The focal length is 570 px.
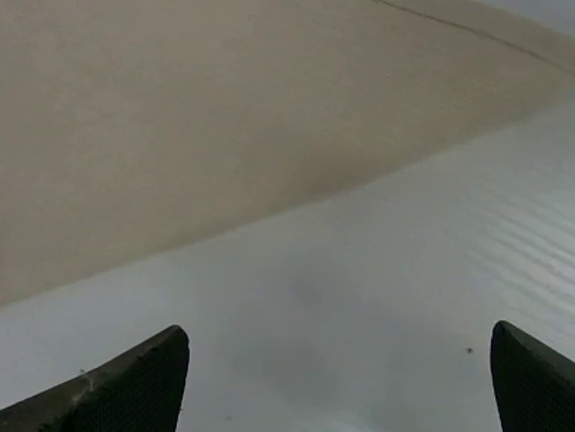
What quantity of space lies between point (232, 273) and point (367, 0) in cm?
12.4

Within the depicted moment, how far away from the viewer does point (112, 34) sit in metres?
0.27

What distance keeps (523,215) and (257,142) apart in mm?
110

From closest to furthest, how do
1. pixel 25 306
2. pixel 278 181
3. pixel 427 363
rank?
pixel 427 363, pixel 278 181, pixel 25 306

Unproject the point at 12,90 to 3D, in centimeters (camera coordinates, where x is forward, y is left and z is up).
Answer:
(28.0, 12.7, 5.7)

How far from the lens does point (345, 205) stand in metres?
0.23

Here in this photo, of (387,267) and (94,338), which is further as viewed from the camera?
(94,338)

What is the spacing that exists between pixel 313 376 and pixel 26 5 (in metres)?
0.22

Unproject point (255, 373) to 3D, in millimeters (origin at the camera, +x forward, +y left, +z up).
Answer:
(224, 12, -63)

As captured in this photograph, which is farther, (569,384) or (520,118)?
(520,118)

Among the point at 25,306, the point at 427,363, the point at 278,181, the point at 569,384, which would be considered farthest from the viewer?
the point at 25,306

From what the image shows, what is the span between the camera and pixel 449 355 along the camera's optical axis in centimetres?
20.4

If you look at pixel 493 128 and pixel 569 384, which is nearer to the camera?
pixel 569 384

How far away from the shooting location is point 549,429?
0.10 m

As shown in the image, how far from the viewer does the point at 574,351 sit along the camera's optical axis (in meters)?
0.19

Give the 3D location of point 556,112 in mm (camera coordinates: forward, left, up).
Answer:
(208, -101, 39)

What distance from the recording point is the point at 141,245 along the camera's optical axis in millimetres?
247

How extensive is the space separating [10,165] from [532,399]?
0.810ft

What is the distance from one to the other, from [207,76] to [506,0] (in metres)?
0.13

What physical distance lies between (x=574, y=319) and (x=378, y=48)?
0.13 metres

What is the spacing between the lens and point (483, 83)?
21.8 cm

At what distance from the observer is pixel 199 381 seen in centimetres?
23.0

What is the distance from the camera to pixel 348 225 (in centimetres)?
22.4
